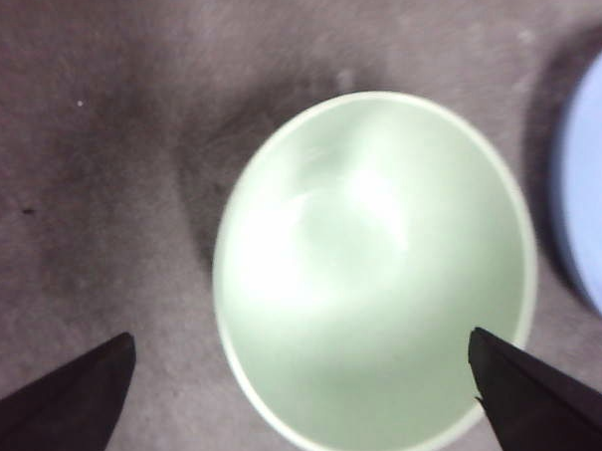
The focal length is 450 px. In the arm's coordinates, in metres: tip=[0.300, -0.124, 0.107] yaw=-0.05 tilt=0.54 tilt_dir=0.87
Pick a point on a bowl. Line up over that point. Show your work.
Bowl: pixel (375, 273)
Spot straight below the gripper: (245, 313)
Gap right in the image ≈ 0.067 m
Gap up in the image ≈ 0.016 m
Image right, in the arm's axes = (cos(yaw), sin(yaw)) = (cos(-0.05), sin(-0.05)) = (0.999, -0.050)
Image up, in the arm's axes = (-sin(yaw), cos(yaw)) = (0.050, 0.999)
Move = gap right × image right + gap up × image up = 0.067 × (0.999, -0.050) + 0.016 × (0.050, 0.999) = (0.068, 0.013) m
New position = tip + move = (0.300, -0.124) + (0.068, 0.013) = (0.368, -0.111) m
Distance to move = √(0.068² + 0.013²) = 0.069 m
Lined up already (within 0.02 m)? 0.069 ≥ 0.02, so no
